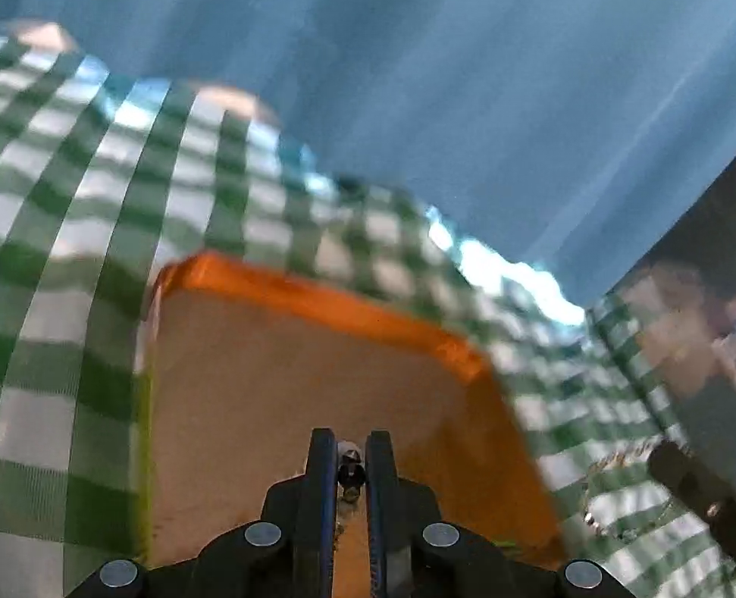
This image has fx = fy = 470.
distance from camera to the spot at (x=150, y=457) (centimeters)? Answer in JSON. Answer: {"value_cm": 16.6}
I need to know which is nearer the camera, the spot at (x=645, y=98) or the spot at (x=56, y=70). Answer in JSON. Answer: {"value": "spot at (x=56, y=70)"}
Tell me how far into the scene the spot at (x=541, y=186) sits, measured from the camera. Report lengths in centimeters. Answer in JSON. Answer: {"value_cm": 46.0}
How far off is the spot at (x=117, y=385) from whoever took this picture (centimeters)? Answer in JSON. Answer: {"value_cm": 17.5}
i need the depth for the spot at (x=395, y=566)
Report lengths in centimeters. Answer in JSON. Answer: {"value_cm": 7.1}
